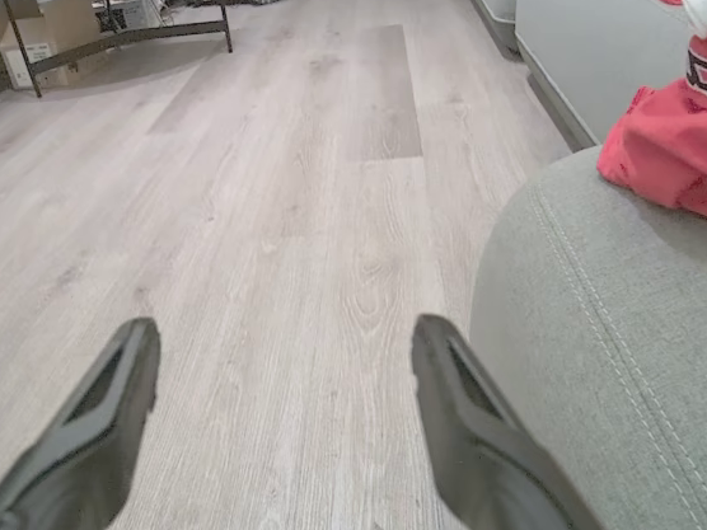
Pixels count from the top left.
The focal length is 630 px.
* **nearer to lens (the spot at (664, 477) / the spot at (331, 62)):** the spot at (664, 477)
* **the spot at (102, 238) distance from lens:** 4.0ft
* **depth of the spot at (622, 521):** 1.0ft
* **foreground pick, the spot at (500, 54) vs the spot at (237, 195):** the spot at (237, 195)
* **sensor-to-spot at (131, 203) distance:** 4.4ft
